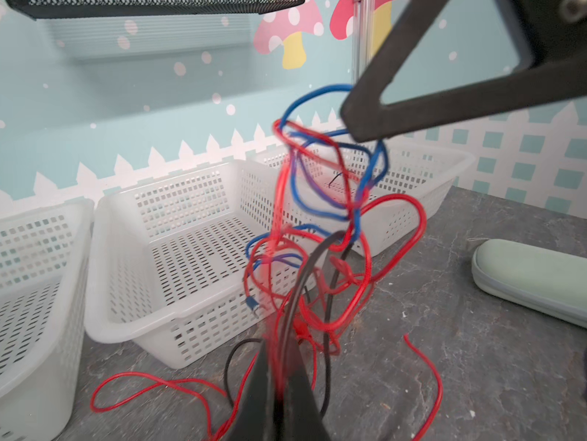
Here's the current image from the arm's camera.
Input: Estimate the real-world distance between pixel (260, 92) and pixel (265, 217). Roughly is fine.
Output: 30 cm.
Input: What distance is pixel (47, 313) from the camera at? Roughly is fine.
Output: 32 cm.
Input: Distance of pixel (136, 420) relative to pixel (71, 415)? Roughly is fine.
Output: 7 cm.
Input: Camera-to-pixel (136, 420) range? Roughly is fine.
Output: 22 cm.
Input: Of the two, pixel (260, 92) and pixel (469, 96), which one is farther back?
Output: Pixel (260, 92).
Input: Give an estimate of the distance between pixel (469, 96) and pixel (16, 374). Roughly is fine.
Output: 27 cm.
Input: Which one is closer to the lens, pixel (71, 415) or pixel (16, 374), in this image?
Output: Pixel (16, 374).
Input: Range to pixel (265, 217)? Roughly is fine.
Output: 43 cm.
